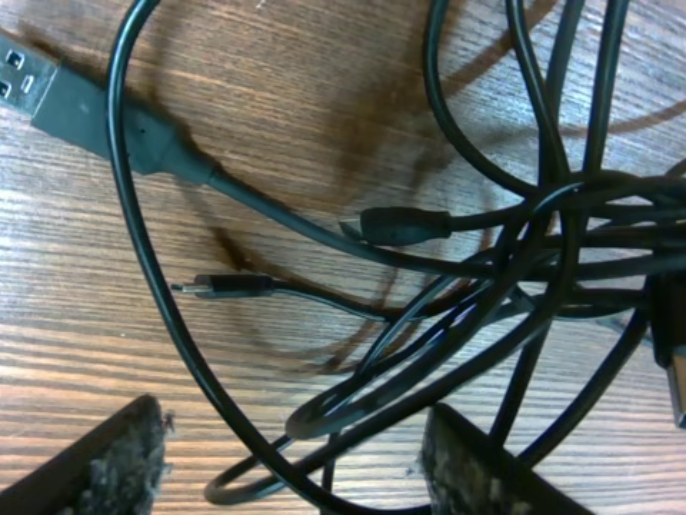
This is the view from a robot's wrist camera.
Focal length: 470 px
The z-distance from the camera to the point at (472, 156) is 125 mm.
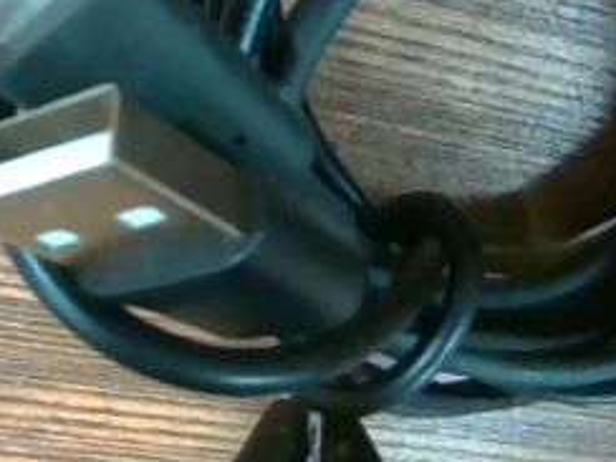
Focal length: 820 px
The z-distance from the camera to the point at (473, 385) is 112 mm.
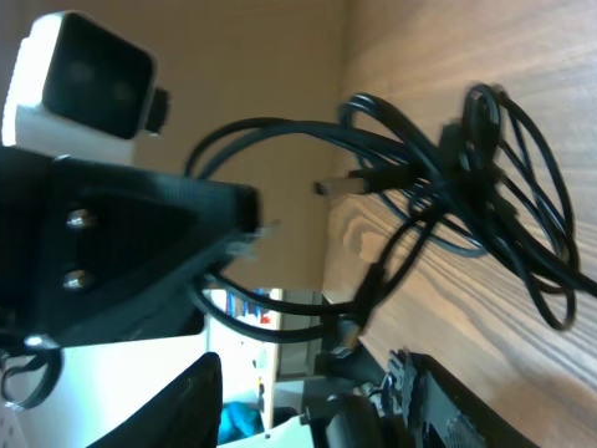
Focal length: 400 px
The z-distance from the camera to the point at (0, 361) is 155 mm.
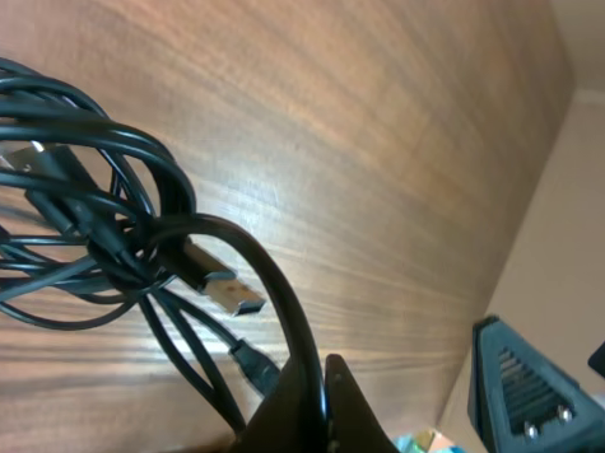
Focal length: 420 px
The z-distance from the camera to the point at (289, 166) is 397 mm.
